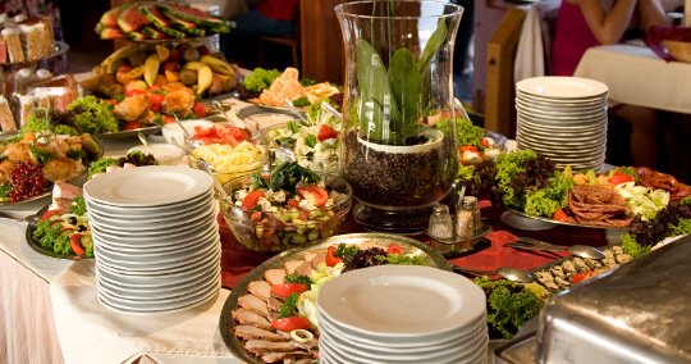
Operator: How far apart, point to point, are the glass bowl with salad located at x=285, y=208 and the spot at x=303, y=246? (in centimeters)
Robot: About 11.1 cm.
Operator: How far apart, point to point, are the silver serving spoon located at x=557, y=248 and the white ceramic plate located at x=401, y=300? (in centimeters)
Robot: About 62.7 cm.
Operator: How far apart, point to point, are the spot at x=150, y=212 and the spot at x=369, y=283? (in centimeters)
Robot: About 48.3 cm.
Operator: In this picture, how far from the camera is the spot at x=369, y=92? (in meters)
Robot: About 2.607 m.
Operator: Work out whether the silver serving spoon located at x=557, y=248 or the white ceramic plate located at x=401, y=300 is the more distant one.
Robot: The silver serving spoon.
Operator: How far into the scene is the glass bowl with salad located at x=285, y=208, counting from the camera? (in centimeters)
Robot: About 259.7 cm.
